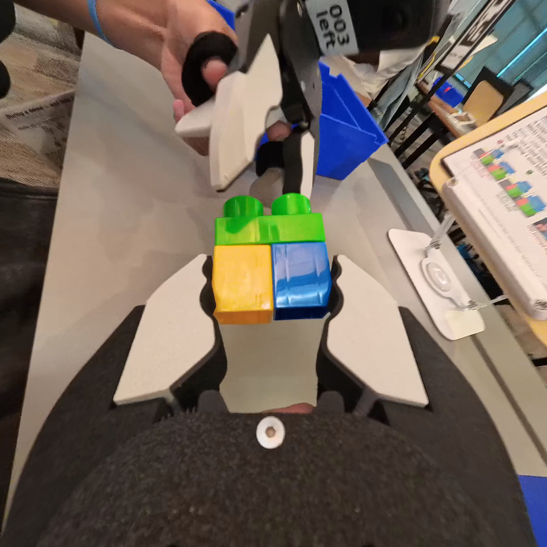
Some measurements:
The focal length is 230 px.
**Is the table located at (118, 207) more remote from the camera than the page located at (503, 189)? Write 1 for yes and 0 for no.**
0

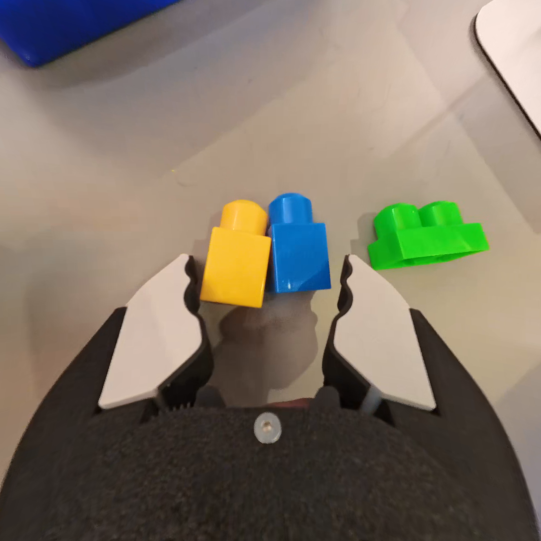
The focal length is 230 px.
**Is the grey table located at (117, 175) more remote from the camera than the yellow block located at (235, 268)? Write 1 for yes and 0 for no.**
1

